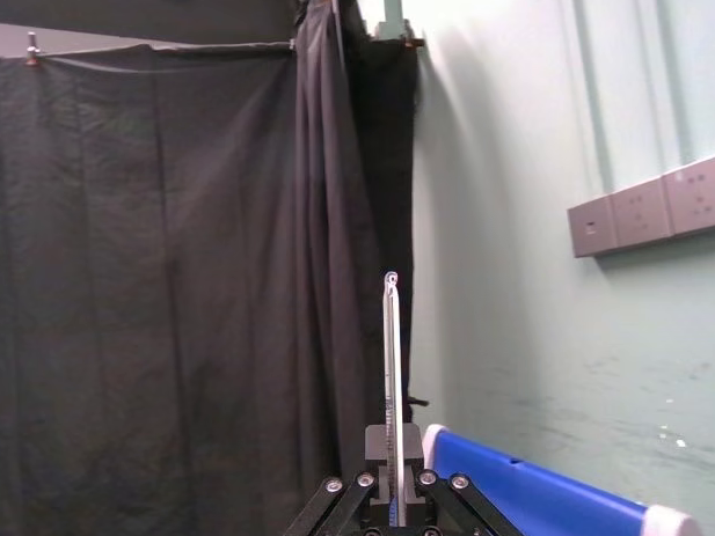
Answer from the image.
> Next, the distance between point column 315, row 202 and point column 52, row 205. (Unit: cm) Answer in JSON.
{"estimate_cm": 67.6}
> Point column 315, row 202 is how far from the camera? (Unit: cm) Answer in JSON.
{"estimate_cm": 103.8}
> Work out which of point column 457, row 145 and point column 640, row 161 is closer to the camera. Answer in JSON.
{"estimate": "point column 640, row 161"}
> How far off is point column 143, row 168 from whoever took this picture? (Unit: cm) Answer in JSON.
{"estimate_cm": 118.2}
